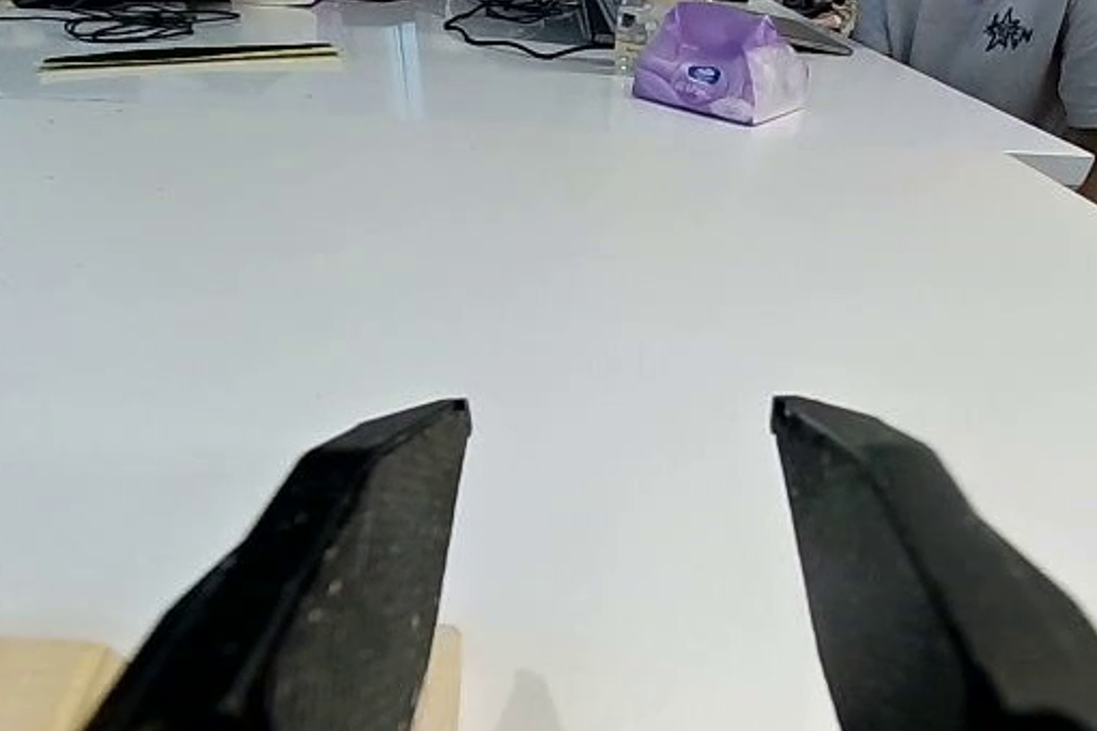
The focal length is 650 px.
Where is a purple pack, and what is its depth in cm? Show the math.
Pixel: (715, 61)
Edges: (648, 43), (807, 82)
Apparent size = √((807 − 648)² + (82 − 43)²) = 164 px
Physical size ≈ 13.9 cm
Distance from the camera = focal length × physical size / apparent size = 650 × 13.9 / 164 = 55.1 cm
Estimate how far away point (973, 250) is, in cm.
36.8
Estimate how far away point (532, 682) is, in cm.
14.5
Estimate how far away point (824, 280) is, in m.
0.32
